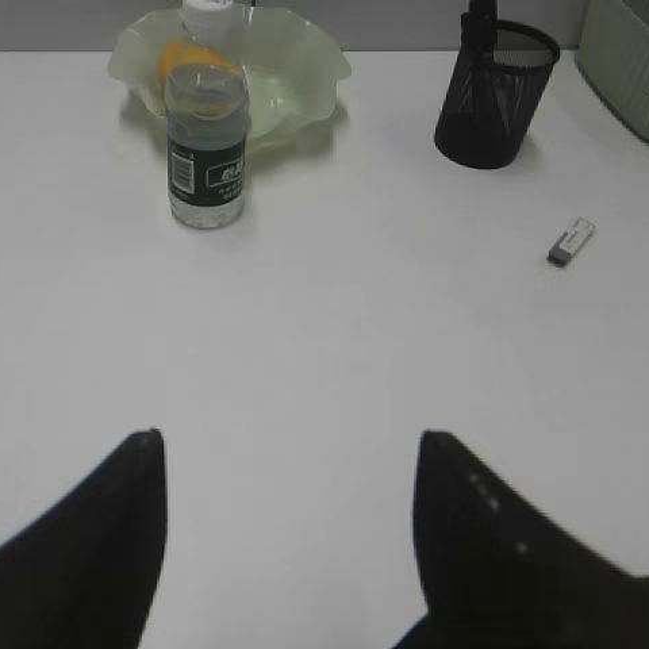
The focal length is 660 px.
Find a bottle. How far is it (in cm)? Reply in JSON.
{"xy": [207, 87], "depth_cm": 45.0}
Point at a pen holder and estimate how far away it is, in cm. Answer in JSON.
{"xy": [507, 60], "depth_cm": 58.3}
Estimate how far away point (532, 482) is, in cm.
39.7
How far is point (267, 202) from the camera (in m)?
0.55
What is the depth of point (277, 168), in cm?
58.0
